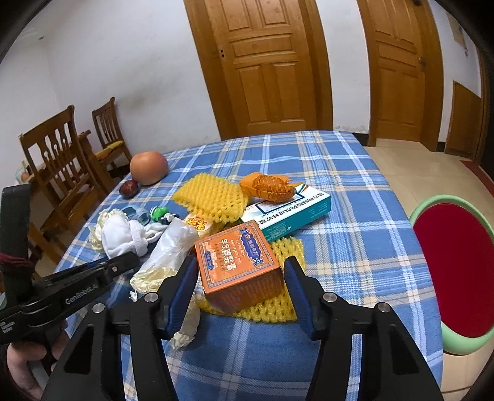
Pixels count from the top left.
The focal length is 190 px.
For my depth test, please say which of the orange box at [239, 267] and the teal box at [277, 220] is the farther object. Reply in plain English. Answer: The teal box is further.
Set the gripper width for the orange box at [239, 267]: how wide is it, in centimetres? Reply in plain English. Answer: I'd say 4.5 cm.
distance camera the white plastic wrapper at [175, 242]
In centimetres, please. Reply in plain English. Answer: The white plastic wrapper at [175, 242] sits about 15.7 cm away.
